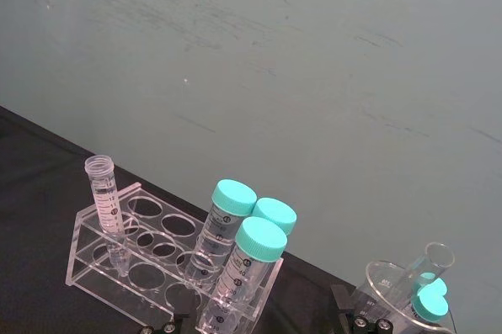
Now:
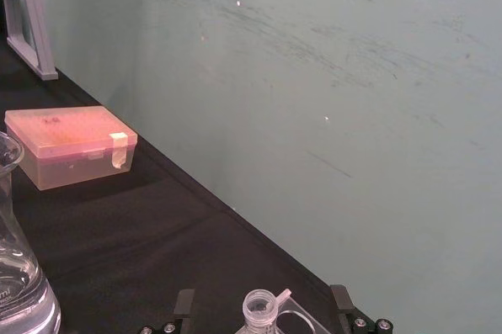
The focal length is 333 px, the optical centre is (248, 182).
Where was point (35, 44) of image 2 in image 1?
out of view
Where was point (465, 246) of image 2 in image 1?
[308, 174]
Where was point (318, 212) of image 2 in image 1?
[192, 169]
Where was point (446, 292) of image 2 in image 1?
[302, 216]
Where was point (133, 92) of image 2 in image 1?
out of view
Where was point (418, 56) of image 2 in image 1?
[251, 19]
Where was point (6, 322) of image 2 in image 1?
out of view
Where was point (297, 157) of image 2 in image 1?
[165, 120]
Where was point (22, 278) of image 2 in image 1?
out of view
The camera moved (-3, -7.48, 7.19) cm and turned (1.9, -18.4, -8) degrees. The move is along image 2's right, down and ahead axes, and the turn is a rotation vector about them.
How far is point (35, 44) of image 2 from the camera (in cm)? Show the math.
Match in image 1: out of view, so can't triangulate
Depth: about 53.1 cm
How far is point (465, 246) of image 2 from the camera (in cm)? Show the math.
Match in image 1: (308, 174)
Lens distortion: small
Corrected for the turn = (308, 174) rotated by (-1.9, 18.4, 8) degrees = (429, 202)
Shift in y = 202 - 246 = -44 px
Pixels from centre = 202 - 182 = 20 px
Depth = (focal length * move down - pixels from centre * move ahead) / shift = (333 * (-7.48) - 20 * 7.19) / (-44) = (-2490.84 - 143.8) / (-44) = -2634.64 / (-44) = 59.9 cm
